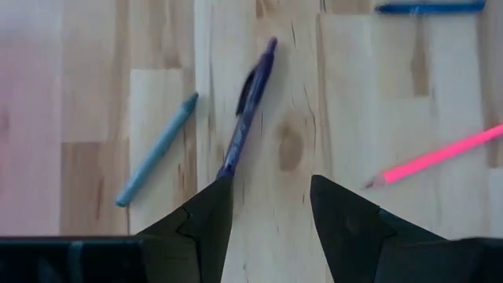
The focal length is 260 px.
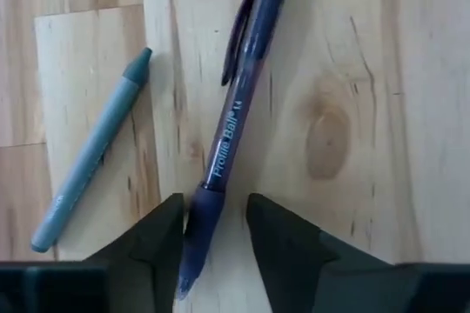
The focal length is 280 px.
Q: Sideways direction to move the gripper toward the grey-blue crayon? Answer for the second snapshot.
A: left
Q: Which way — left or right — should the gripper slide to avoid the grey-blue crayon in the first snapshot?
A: right
